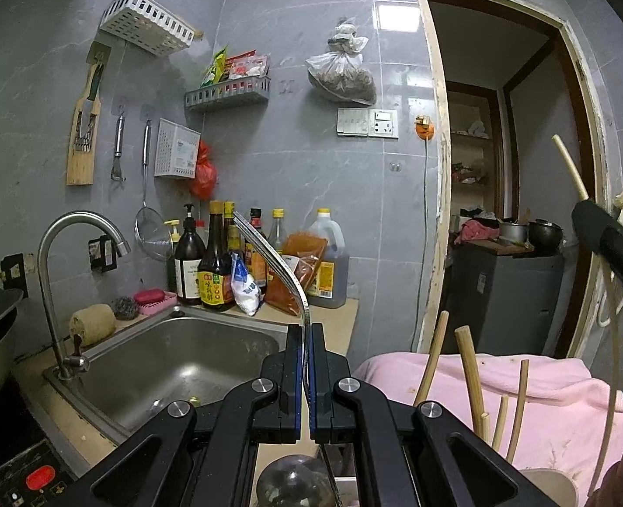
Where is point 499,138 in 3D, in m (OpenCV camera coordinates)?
(1.444, -0.885, 1.540)

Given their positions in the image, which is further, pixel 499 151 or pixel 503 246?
pixel 499 151

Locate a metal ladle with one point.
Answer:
(294, 488)

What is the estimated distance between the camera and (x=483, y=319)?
1023 millimetres

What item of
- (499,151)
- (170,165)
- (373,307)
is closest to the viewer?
(170,165)

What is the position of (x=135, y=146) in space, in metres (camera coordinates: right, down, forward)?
(-0.440, -0.275, 0.534)

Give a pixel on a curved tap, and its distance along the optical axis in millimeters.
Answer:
(81, 216), 269 millimeters

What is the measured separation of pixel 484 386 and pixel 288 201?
2.175ft

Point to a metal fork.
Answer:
(275, 258)

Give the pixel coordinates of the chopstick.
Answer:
(571,168)

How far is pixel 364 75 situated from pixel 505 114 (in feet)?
5.595

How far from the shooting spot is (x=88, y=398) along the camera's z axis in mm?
290

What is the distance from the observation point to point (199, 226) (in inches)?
26.94

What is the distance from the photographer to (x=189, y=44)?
484mm

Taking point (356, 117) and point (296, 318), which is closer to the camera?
point (296, 318)

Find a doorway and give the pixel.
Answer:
(500, 185)

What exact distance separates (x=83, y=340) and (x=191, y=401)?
0.888 feet

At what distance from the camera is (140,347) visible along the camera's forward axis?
1.512 feet

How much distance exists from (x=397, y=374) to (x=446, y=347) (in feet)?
4.325

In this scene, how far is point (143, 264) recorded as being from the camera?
614 mm

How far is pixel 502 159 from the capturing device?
1.553 metres

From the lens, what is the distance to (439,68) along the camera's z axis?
23.95 inches

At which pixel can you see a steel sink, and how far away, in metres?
(177, 361), 0.556 metres
